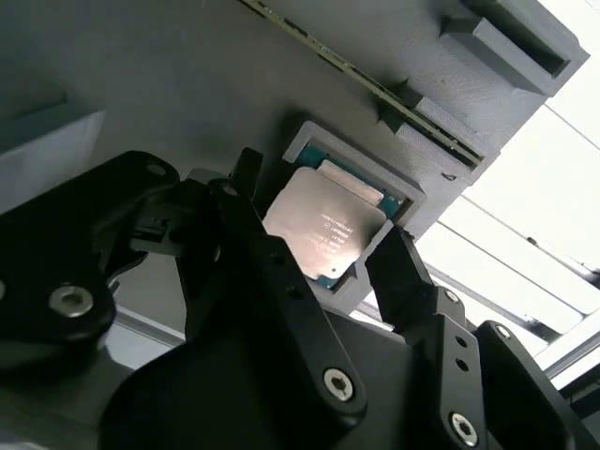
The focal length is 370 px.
The z-distance from the camera to pixel (463, 429) is 6.5 cm.
From the viewpoint of this photo, pixel (484, 120) is 14.3 cm away.
In this image, the depth of pixel (485, 254) is roughly 18.2 cm.
Of pixel (173, 335) and pixel (266, 418), the more distant from the viewpoint is pixel (173, 335).
distance from pixel (56, 405) to pixel (463, 429) is roughly 6.6 cm
From where the picture was taken, pixel (56, 405) is about 5.2 cm away.
Pixel (243, 159) is at a depth of 13.2 cm.
